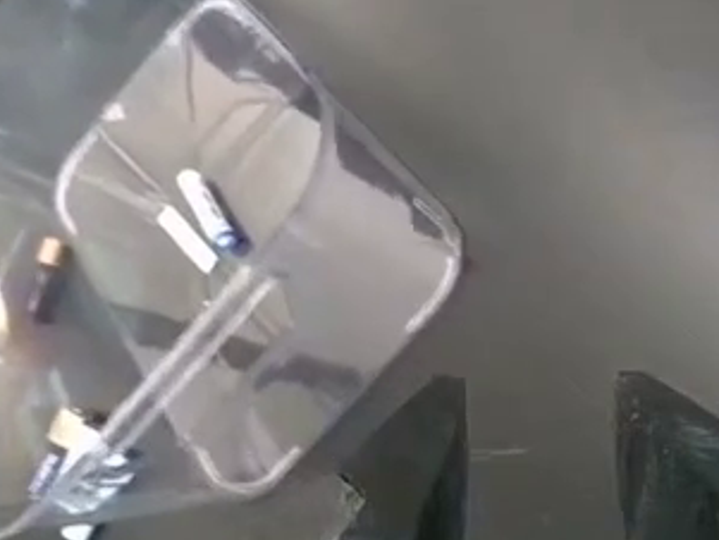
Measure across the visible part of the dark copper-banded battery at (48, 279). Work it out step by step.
True span ≈ 4.2 cm
Opposite edges: (41, 322), (56, 240)
Span in pixels = √((56 − 41)² + (322 − 240)²) = 83 px
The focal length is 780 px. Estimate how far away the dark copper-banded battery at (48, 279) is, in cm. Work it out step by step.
Distance = focal length × true span / span in pixels = 780 × 4.2 / 83 = 39.5 cm
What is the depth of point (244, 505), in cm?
30.6
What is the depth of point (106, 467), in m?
0.214
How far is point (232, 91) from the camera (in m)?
0.370
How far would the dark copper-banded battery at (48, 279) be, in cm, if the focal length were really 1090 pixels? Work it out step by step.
Distance = focal length × true span / span in pixels = 1090 × 4.2 / 83 = 55.2 cm
